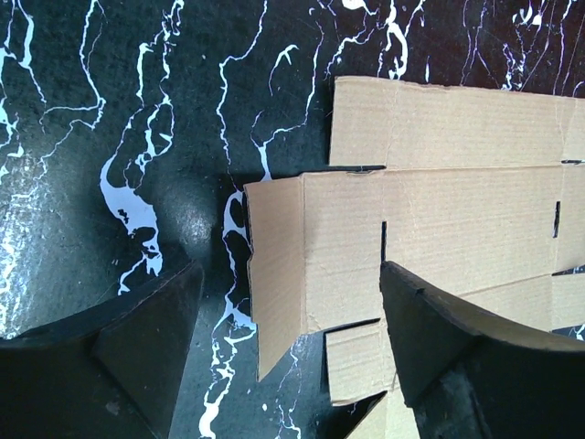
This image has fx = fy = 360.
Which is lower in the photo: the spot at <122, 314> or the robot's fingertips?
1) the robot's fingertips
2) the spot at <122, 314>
2
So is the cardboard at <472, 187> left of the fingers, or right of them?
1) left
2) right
2
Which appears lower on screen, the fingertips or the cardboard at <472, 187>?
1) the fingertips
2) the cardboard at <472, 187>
1
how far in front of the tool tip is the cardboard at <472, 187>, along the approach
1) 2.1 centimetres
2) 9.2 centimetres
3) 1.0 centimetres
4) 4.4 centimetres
2
